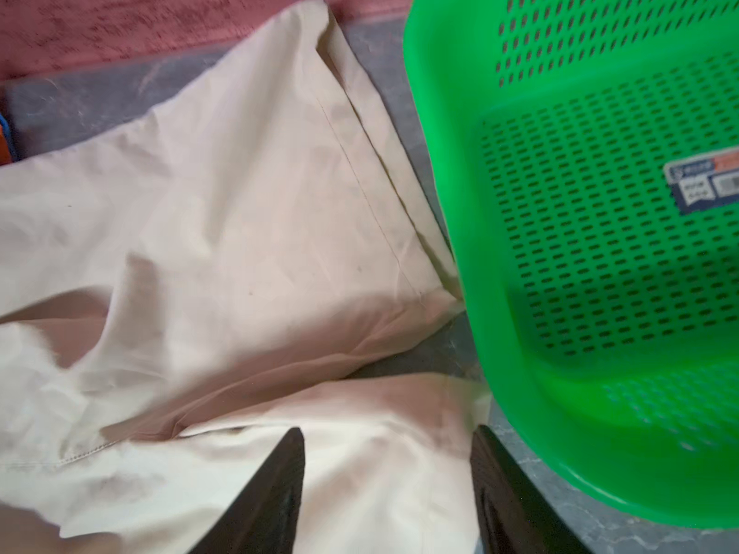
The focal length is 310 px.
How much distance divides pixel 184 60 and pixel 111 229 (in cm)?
18.3

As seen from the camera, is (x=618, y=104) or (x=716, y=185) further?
(x=618, y=104)

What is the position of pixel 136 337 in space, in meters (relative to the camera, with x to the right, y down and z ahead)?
(-0.194, 0.047, 0.272)

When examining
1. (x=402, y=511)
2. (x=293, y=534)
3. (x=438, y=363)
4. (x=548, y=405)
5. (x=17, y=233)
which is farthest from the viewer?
(x=17, y=233)

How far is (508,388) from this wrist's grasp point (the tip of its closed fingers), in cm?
5.8

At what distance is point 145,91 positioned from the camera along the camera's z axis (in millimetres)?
340

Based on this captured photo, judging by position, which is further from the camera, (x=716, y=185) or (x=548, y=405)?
(x=716, y=185)

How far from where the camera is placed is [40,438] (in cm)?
23.5

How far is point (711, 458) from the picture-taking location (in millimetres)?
108

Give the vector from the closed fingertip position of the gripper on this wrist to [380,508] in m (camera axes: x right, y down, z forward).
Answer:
(0.004, 0.080, 0.093)

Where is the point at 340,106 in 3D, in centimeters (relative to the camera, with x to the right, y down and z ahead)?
(-2.6, -14.3, 27.9)

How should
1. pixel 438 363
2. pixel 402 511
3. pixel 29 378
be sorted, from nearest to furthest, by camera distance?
pixel 402 511
pixel 438 363
pixel 29 378

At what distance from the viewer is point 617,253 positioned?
0.20 meters

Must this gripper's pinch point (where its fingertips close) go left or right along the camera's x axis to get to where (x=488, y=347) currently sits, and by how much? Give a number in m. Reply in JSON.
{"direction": "right", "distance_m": 0.045}

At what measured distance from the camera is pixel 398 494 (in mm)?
185

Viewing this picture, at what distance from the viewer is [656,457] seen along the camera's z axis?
11.2cm

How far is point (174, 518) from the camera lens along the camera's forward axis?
228mm

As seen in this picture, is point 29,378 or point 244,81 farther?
point 244,81

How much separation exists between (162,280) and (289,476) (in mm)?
256

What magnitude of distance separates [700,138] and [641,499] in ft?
0.77

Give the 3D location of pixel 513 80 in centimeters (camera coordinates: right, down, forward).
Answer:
(11.0, -13.9, 22.7)

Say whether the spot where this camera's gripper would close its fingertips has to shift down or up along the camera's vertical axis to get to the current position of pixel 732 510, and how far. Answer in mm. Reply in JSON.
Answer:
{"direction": "down", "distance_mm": 20}

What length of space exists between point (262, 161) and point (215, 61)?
13.5cm

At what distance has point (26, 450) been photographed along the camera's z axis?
23.8cm

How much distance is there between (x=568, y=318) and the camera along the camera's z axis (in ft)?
0.65

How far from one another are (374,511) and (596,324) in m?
0.18

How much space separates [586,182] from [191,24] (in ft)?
1.36
